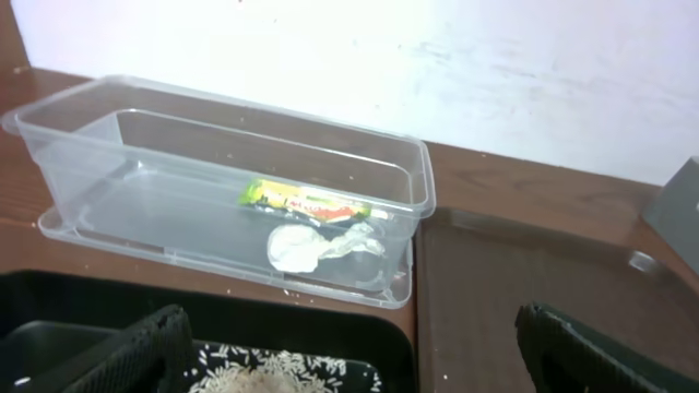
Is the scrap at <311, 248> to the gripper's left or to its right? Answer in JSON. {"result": "left"}
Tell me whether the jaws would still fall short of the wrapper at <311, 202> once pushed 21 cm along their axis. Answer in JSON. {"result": false}
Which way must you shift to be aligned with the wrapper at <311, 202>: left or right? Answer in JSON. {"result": "left"}
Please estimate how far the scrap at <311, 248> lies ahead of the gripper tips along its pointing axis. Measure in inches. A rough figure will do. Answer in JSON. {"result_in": 7}
